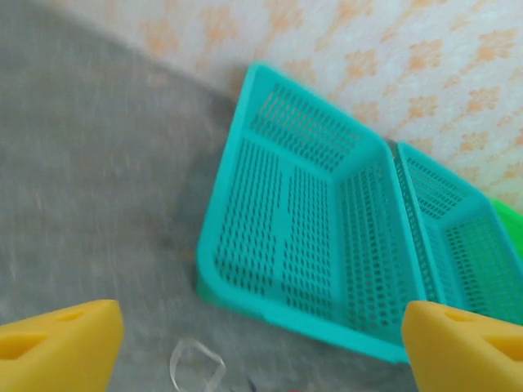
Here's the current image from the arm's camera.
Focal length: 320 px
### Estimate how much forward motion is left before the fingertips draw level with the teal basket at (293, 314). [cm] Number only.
11.7

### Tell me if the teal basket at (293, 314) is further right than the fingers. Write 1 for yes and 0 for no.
1

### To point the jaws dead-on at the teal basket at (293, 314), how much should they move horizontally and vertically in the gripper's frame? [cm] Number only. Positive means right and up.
(2.5, -12.1)

